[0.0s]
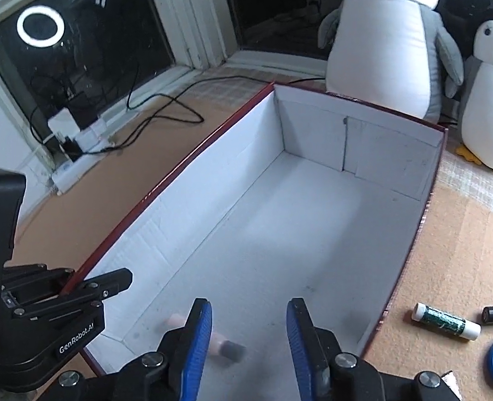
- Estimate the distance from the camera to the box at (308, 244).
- approximately 27.1 cm
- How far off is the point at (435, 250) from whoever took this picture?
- approximately 23.7 cm
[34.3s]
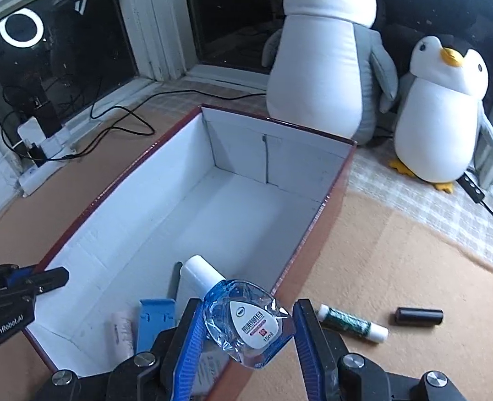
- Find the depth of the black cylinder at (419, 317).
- approximately 22.0 cm
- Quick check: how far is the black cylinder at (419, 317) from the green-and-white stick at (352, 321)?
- approximately 7.2 cm
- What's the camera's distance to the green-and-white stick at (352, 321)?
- approximately 22.7 cm
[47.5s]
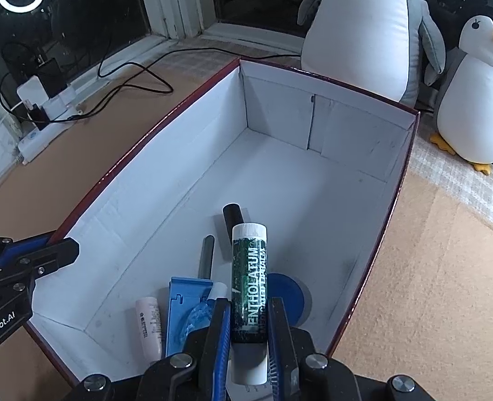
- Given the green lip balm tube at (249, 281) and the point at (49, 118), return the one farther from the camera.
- the point at (49, 118)
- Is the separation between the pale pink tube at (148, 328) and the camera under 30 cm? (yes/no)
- yes
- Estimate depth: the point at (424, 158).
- approximately 31.8 cm
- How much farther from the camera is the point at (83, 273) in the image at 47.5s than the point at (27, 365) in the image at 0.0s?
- 11.6 cm
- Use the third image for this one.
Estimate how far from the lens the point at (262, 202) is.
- approximately 28.5 cm
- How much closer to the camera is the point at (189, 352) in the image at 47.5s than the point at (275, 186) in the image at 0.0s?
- 24.9 cm
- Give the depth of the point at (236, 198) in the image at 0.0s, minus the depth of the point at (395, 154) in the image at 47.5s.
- 5.9 cm
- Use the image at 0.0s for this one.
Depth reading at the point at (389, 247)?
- approximately 25.0 cm
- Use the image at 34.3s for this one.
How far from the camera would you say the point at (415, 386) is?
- approximately 6.0 cm
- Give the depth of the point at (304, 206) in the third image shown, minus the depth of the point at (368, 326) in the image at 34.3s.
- 5.8 cm
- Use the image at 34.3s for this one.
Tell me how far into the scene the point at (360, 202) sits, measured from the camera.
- approximately 33.8 cm
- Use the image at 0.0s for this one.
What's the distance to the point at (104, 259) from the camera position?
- approximately 19.1 cm
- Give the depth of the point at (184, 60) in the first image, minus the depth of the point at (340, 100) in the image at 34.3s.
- 26.2 cm
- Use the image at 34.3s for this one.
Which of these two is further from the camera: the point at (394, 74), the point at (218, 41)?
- the point at (218, 41)
